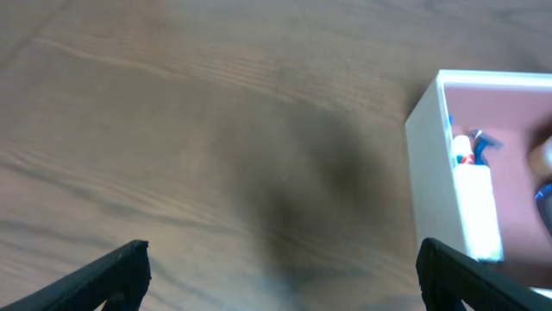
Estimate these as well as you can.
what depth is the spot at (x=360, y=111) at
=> 36.2 centimeters
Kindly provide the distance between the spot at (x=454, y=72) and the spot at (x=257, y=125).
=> 22.1 centimeters
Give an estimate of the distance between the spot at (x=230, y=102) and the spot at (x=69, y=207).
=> 22.7 centimeters
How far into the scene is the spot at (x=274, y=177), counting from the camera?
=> 32.6 centimeters
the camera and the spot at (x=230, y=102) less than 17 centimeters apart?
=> Nope
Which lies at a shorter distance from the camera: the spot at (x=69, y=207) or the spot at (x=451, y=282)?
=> The spot at (x=451, y=282)
